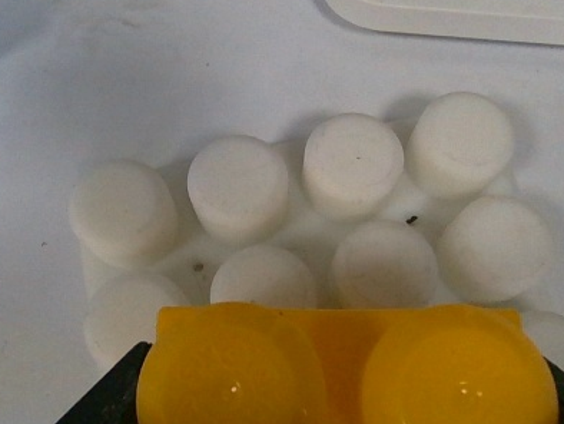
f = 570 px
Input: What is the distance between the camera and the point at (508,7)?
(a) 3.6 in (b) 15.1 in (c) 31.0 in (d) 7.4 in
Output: d
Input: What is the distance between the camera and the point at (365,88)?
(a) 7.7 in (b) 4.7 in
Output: a
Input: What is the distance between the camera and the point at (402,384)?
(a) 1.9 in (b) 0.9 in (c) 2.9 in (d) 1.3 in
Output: c
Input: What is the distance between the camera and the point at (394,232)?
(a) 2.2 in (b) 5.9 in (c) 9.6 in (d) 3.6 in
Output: b
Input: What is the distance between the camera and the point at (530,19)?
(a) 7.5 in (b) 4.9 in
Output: a
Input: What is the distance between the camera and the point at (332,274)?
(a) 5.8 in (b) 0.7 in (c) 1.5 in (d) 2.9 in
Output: a
